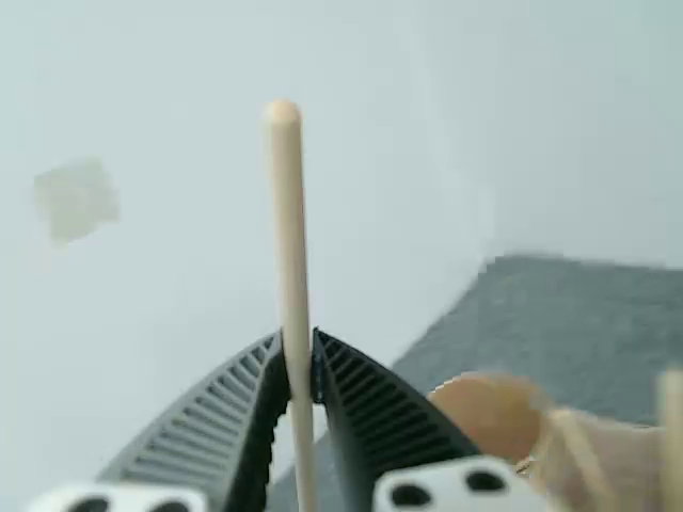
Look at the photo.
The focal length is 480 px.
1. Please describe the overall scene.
A dark, ribbed gripper with two fingers holds a slender, pale stick upright in the foreground. Behind it are pale walls and a grey surface, with a blurry, tan, rounded object towards the lower right. A faint, roughly square patch is visible on the left side of the pale background.
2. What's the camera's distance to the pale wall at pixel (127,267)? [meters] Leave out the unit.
0.425
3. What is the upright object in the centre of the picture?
It is a thin, pale rod with a rounded tip, resembling a wooden stick.
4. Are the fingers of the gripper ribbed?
Yes, the fingers of the gripper have visible ridges.
